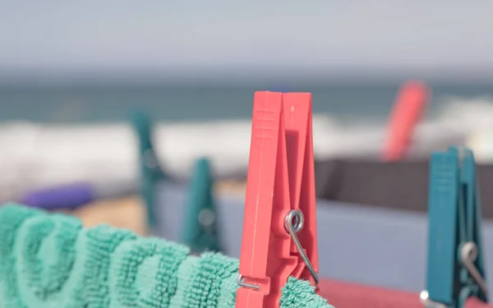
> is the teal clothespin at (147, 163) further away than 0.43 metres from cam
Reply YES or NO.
YES
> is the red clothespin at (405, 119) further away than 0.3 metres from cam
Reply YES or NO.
YES
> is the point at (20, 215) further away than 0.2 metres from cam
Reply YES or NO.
YES
